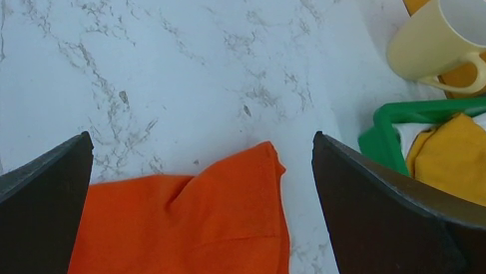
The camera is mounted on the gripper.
Hand placement for shoving the cream mug away from the gripper: left or right side of it, from the camera's view? -> left
If you had to point to where the cream mug isn't, would you point left or right of centre? -> left
